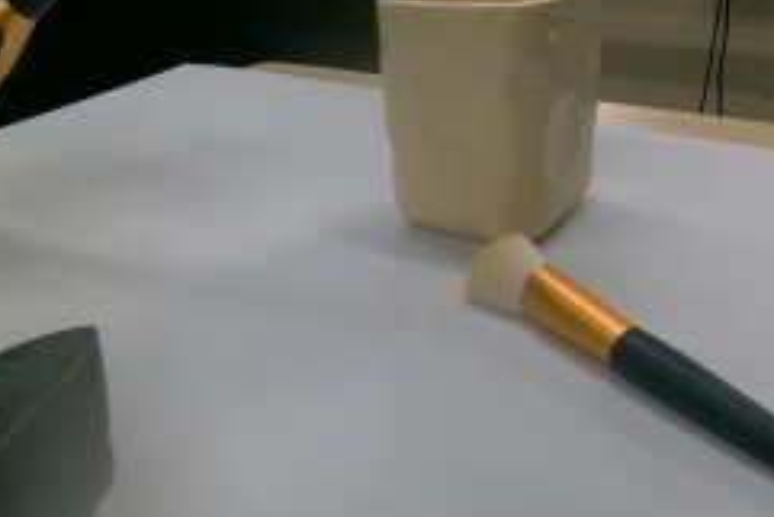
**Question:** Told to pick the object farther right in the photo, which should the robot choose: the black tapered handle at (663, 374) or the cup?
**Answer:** The black tapered handle.

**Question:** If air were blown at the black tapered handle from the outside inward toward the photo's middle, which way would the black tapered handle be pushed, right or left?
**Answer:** Left.

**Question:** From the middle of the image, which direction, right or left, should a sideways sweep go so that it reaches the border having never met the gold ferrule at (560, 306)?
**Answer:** Left.

